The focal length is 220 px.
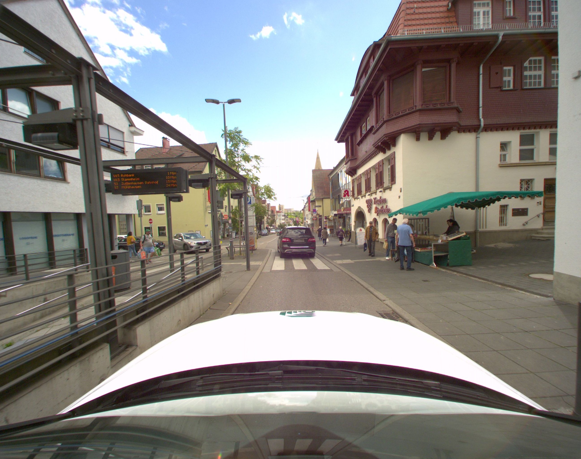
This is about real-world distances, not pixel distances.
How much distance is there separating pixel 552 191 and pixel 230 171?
7.13m

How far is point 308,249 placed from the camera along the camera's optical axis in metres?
11.0

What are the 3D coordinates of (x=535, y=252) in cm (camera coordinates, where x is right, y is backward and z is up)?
(1132, -1022, -113)

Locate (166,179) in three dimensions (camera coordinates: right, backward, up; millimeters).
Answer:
(-2987, -5064, 1114)

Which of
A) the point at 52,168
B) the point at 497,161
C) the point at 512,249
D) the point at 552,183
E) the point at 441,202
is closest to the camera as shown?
the point at 552,183

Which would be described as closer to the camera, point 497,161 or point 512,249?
point 512,249

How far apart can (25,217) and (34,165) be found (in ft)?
12.5

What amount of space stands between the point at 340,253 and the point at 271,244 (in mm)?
10809

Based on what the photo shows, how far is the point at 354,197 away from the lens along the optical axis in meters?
17.8

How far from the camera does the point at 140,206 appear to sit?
1358 centimetres

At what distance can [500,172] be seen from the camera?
9786 millimetres

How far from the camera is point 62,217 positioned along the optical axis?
1097 centimetres

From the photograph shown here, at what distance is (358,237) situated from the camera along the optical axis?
49.2 feet

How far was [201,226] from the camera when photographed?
26.8 metres

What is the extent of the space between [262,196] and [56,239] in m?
10.4

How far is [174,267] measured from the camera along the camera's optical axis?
313 cm

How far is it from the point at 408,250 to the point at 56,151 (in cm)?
834

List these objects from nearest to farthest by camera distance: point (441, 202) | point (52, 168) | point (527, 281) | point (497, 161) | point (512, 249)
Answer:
point (527, 281)
point (441, 202)
point (512, 249)
point (497, 161)
point (52, 168)

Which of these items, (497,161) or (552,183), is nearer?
(552,183)

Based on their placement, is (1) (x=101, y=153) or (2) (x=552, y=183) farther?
(2) (x=552, y=183)

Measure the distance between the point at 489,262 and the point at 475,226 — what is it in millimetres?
3243

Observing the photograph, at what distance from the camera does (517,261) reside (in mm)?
7195

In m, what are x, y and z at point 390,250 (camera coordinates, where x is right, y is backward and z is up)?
(4.28, -9.71, -1.00)
